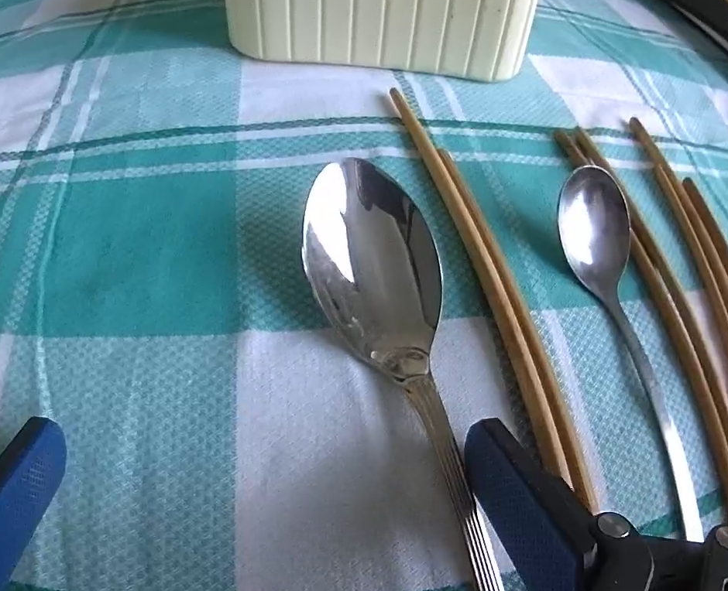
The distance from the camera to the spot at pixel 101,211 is 15.2 cm.
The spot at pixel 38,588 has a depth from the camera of 8.2 cm.
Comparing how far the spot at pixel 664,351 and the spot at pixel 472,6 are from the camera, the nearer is the spot at pixel 664,351.
